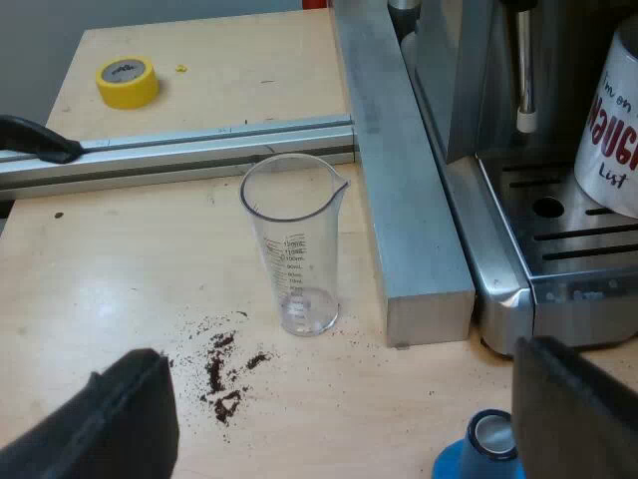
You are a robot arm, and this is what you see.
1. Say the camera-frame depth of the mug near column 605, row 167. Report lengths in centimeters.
Estimated at 35.9 cm.
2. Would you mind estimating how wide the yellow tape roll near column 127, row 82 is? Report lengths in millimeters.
Somewhere near 53 mm.
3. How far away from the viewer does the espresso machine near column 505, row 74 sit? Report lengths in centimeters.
37.3 cm, roughly.
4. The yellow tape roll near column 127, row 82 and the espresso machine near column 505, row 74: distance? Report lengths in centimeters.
Roughly 35.8 cm.
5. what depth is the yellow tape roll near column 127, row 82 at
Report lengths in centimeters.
Close to 56.8 cm.
